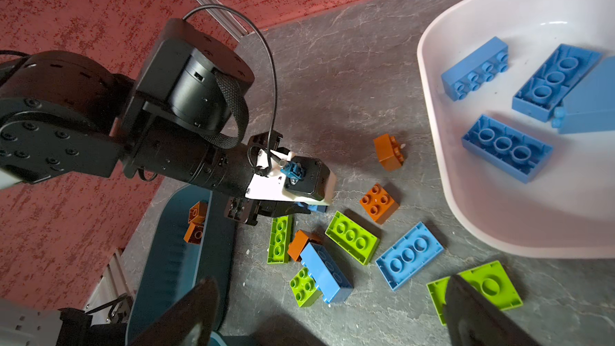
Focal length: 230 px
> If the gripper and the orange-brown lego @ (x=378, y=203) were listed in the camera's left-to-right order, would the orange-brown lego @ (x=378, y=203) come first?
No.
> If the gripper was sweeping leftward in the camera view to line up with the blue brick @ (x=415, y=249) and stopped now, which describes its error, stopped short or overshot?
Overshot.
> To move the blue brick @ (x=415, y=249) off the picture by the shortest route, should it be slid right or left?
Right.
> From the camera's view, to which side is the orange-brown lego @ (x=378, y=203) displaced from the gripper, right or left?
Right.
